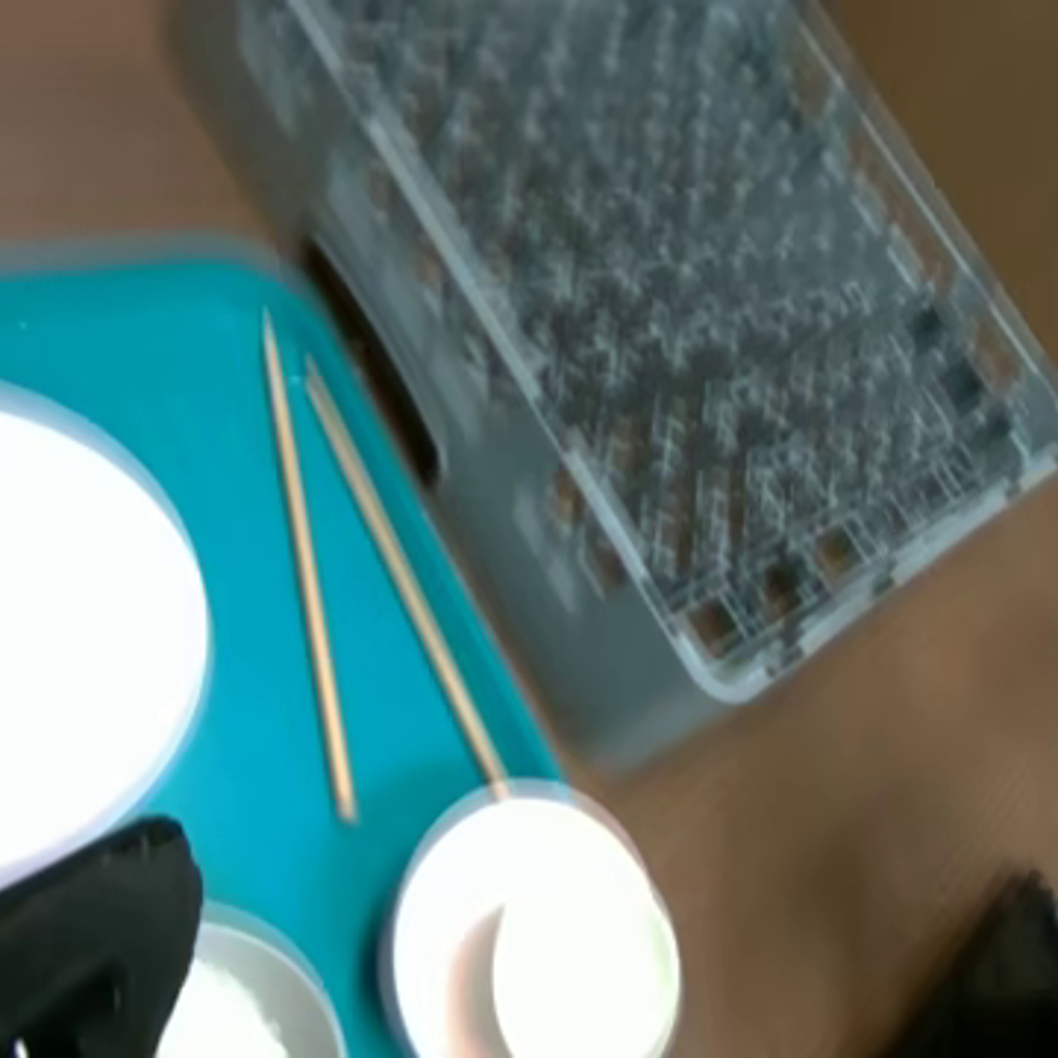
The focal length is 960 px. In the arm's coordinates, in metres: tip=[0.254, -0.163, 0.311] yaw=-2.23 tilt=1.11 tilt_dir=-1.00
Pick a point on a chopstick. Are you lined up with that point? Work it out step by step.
Chopstick: pixel (277, 380)
Going straight down, the gripper lands at: (106, 1032)
Offset right in the picture: about -0.004 m
Offset up in the picture: about 0.283 m
Picture right, in the arm's axes = (cos(yaw), sin(yaw)) = (cos(-2.23), sin(-2.23)) = (-0.612, -0.790)
Picture up, in the arm's axes = (-sin(yaw), cos(yaw)) = (0.790, -0.612)
Move = offset right * picture right + offset up * picture up = -0.004 * (-0.612, -0.790) + 0.283 * (0.790, -0.612) = (0.226, -0.170) m
Goal = tip + move = (0.254, -0.163) + (0.226, -0.170) = (0.480, -0.333) m
Length of the move = sqrt(0.226^2 + (-0.170)^2) = 0.283 m
Lined up (within 0.02 m)? 0.283 >= 0.02, so no
